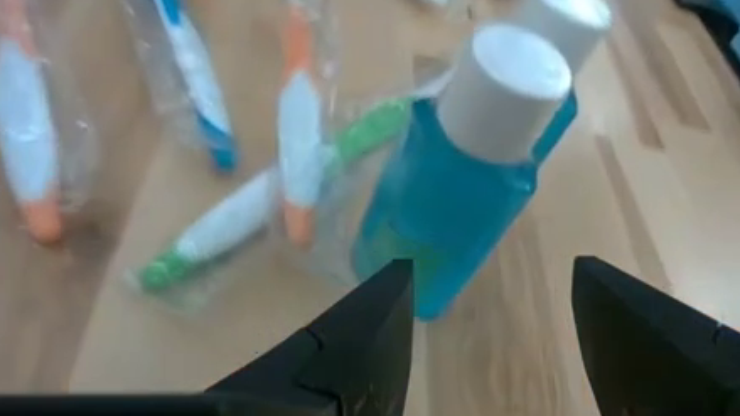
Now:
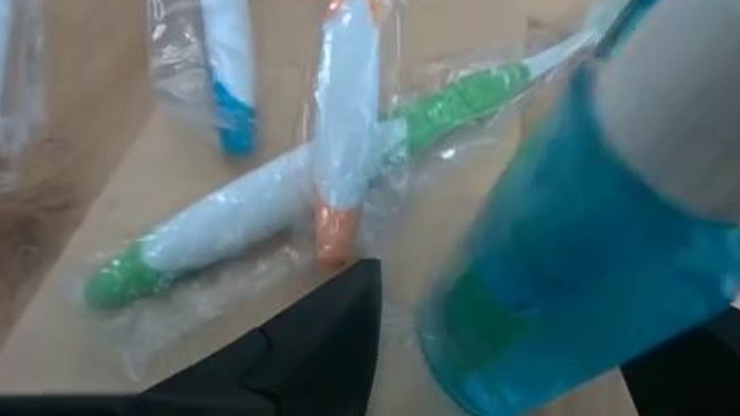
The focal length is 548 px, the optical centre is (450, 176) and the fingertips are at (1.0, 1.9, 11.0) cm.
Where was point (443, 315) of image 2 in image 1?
[369, 251]
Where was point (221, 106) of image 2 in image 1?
[210, 136]
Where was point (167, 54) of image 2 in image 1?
[165, 104]
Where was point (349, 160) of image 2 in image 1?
[305, 175]
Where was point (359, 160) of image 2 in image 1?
[311, 174]
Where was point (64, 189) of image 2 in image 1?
[106, 202]
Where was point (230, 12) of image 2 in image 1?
[203, 72]
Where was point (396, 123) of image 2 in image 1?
[331, 148]
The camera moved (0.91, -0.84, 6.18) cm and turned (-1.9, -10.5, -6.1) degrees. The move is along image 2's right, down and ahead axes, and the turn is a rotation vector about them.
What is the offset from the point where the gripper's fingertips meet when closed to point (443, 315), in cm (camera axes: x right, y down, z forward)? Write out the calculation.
Match in image 1: (369, 251)
Lens distortion: small
Without the rotation = (369, 251) rotated by (1.9, 10.5, 6.1) degrees = (464, 228)
Parallax in y = 228 - 315 = -87 px
Pixels from centre = 228 - 176 = 52 px
Depth = (focal length * move down - pixels from centre * move ahead) / parallax = (548 * (-0.84) - 52 * 6.18) / (-87) = (-460.32 - 321.36) / (-87) = -781.68 / (-87) = 9.0 cm
Right of the camera = (x - centre x) * depth / focal length = (443 - 450) * 9.0 / 548 = -0.1 cm
Down from the camera = (y - centre y) * depth / focal length = (315 - 176) * 9.0 / 548 = 2.3 cm
Offset = (right, down, depth) - fingertips = (-0.1, 2.3, 9.0) - (1.0, 1.9, 11.0) = (-1.1, 0.4, -2.0) cm
Between the fingers? yes
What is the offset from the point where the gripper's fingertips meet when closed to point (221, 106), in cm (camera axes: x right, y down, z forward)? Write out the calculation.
Match in image 1: (210, 136)
Lens distortion: small
Without the rotation = (210, 136) rotated by (1.9, 10.5, 6.1) degrees = (327, 102)
Parallax in x = 327 - 221 = 106 px
Pixels from centre = 327 - 450 = -123 px
Depth = (focal length * move right - pixels from centre * move ahead) / parallax = (548 * 0.91 - (-123) * 6.18) / 106 = (498.68 - (-760.14)) / 106 = 1258.82 / 106 = 11.9 cm
Right of the camera = (x - centre x) * depth / focal length = (221 - 450) * 11.9 / 548 = -5.0 cm
Down from the camera = (y - centre y) * depth / focal length = (106 - 176) * 11.9 / 548 = -1.5 cm
Offset = (right, down, depth) - fingertips = (-5.0, -1.5, 11.9) - (1.0, 1.9, 11.0) = (-6.0, -3.4, 0.9) cm
Between the fingers? no
